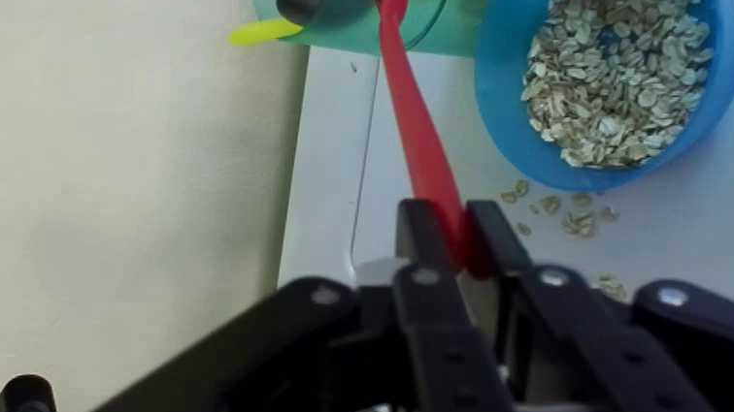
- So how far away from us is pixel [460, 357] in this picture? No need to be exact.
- Around 99mm
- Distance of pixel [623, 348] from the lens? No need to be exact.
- Around 104mm
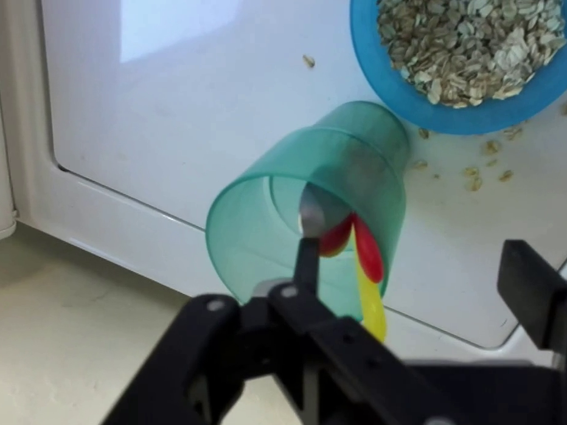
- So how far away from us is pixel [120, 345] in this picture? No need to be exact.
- Around 474mm
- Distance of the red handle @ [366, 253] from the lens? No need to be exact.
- Around 173mm
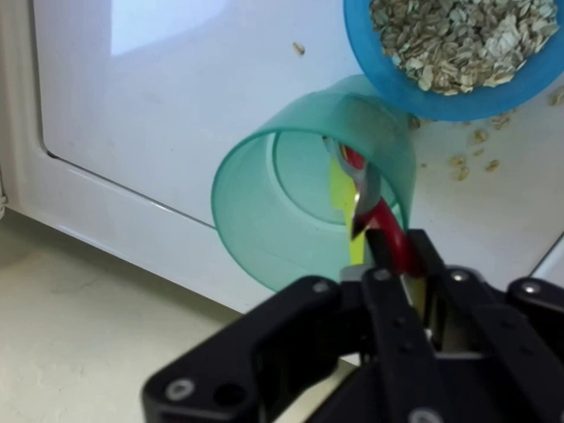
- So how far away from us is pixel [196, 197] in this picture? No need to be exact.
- Around 385mm
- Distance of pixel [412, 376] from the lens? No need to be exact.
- Around 77mm
